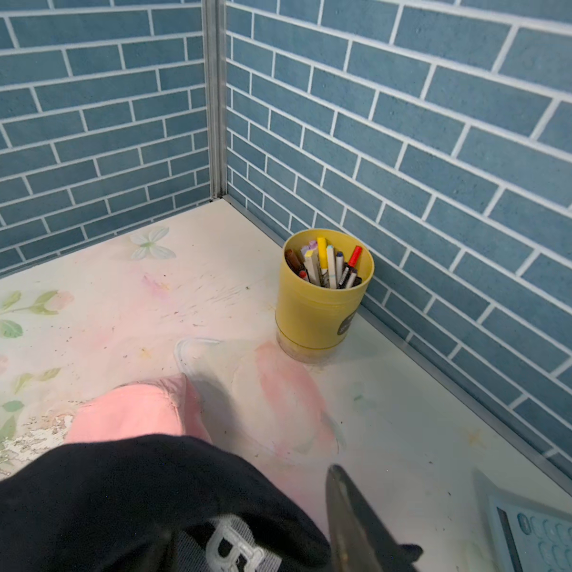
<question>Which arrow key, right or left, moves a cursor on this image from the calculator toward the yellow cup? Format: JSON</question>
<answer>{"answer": "left"}</answer>
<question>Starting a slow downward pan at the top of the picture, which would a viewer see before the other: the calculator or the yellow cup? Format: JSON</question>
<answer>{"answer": "the yellow cup"}</answer>
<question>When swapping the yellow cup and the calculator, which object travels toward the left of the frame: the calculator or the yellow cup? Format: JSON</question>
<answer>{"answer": "the calculator"}</answer>
